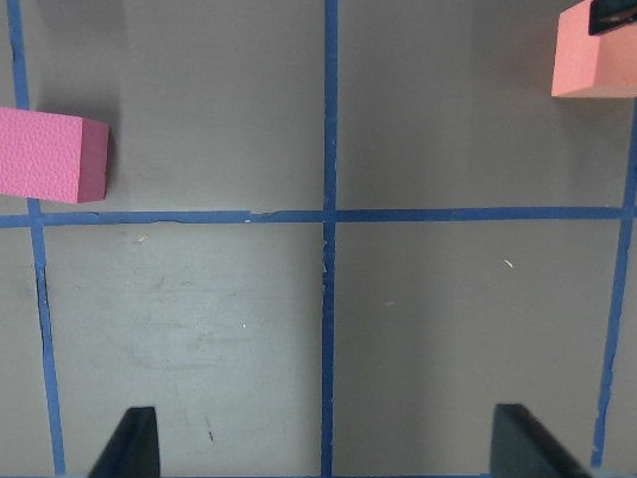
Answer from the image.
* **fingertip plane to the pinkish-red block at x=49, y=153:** 240 millimeters.
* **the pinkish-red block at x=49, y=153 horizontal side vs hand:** Left.
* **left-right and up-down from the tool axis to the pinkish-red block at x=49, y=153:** Left 179 millimeters, then up 77 millimeters.
